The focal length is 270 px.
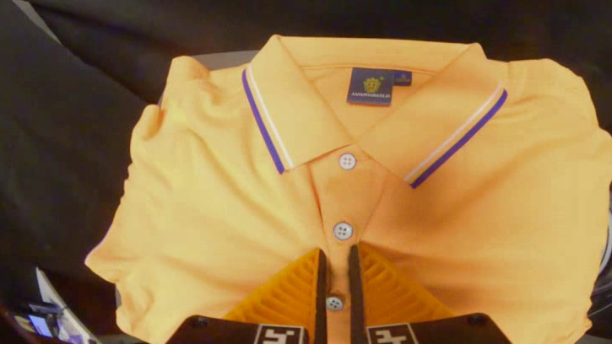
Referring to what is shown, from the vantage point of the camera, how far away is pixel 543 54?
479 millimetres

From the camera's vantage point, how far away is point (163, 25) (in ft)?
1.757

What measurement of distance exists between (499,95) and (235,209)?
173 mm

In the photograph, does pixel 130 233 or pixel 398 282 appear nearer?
pixel 398 282

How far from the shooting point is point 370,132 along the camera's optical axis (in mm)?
142

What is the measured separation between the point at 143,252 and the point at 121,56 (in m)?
0.817

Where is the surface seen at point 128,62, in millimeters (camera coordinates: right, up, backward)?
(-600, 377, -675)

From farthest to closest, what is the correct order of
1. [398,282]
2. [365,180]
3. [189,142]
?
[189,142] > [365,180] > [398,282]

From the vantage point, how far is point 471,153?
126 millimetres

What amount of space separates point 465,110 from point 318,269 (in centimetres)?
12.1

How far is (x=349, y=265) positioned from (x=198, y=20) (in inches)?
26.89

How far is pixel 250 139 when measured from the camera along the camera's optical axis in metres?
0.171

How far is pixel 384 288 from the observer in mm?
102

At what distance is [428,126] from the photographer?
0.131 meters

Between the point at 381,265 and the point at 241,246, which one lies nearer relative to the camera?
the point at 381,265

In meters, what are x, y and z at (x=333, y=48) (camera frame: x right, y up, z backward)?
(0.016, 0.094, -0.163)

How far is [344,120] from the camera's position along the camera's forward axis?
151 millimetres

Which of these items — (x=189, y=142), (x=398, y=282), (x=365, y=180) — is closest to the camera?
(x=398, y=282)

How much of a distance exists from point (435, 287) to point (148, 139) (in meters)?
0.236

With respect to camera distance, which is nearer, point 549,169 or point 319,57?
point 549,169

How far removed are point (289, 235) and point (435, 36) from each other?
2.138ft

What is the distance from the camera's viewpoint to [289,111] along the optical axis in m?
0.159

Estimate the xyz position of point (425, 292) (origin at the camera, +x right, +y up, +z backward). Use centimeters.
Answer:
(4.6, -5.9, -9.3)
